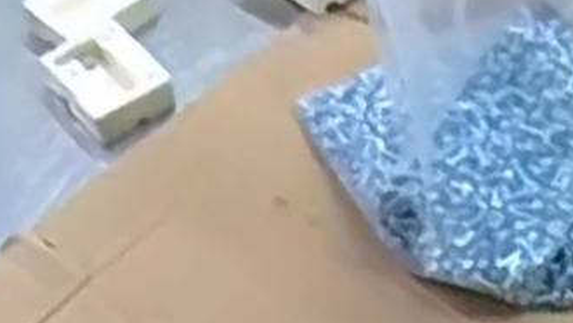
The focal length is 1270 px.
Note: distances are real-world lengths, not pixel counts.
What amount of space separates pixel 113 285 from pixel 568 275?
0.12 m

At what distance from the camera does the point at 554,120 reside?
0.35 m

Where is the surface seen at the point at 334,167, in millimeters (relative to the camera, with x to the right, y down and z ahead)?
(14, 2, 365)

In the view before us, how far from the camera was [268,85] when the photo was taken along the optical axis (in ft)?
1.31

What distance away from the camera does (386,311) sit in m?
0.34

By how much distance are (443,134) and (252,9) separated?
123 mm

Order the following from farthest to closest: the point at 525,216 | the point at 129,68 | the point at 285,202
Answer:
the point at 129,68 → the point at 285,202 → the point at 525,216

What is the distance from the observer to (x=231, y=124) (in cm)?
39.0

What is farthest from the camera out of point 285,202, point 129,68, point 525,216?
point 129,68

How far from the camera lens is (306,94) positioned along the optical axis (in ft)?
1.29

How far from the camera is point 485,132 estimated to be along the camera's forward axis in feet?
1.13

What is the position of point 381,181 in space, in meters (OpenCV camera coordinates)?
(0.025, 0.005, 0.337)

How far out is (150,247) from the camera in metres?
0.36

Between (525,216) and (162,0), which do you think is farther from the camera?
(162,0)

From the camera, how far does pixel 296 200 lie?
0.37 meters

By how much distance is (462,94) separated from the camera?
0.35 meters

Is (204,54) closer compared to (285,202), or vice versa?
(285,202)

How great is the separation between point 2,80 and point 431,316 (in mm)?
167

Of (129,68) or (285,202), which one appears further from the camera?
(129,68)

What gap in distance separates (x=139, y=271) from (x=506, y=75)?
11.7 centimetres

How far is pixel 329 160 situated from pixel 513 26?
0.07 meters

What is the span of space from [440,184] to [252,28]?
133 millimetres

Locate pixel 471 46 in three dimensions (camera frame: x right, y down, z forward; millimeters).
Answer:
(53, -33, 367)
